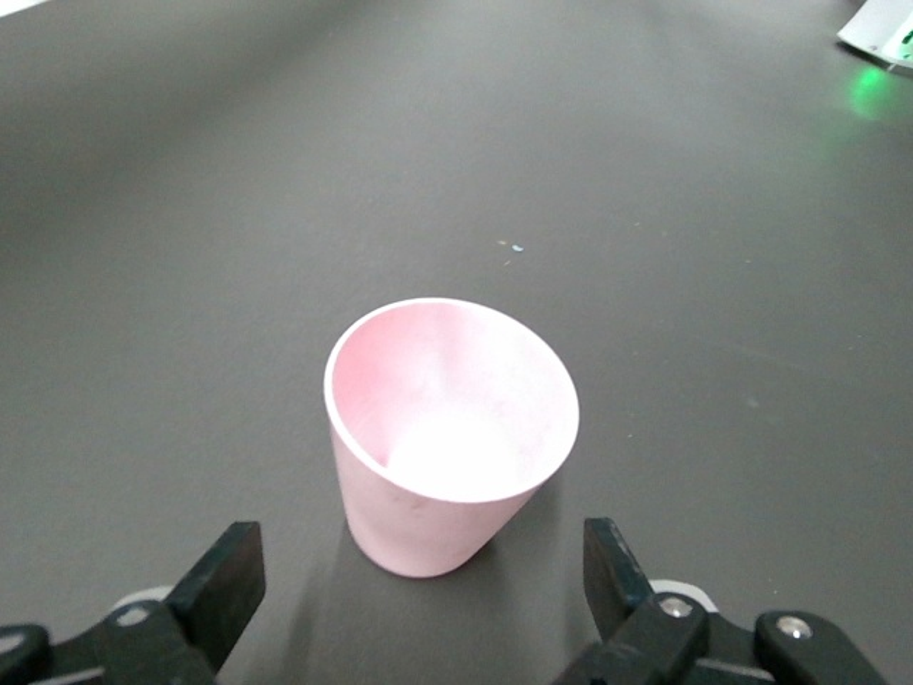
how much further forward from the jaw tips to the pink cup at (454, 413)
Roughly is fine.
Estimated 2 inches.
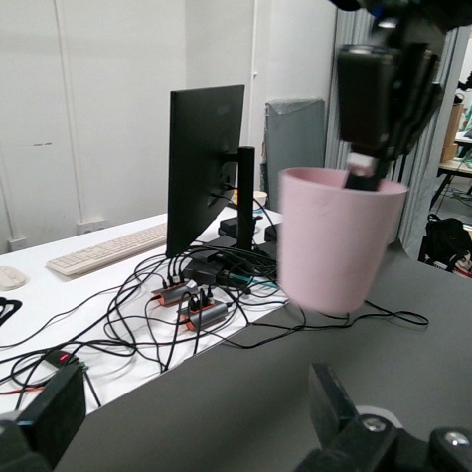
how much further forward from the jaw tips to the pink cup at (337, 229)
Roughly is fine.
Estimated 6 inches.
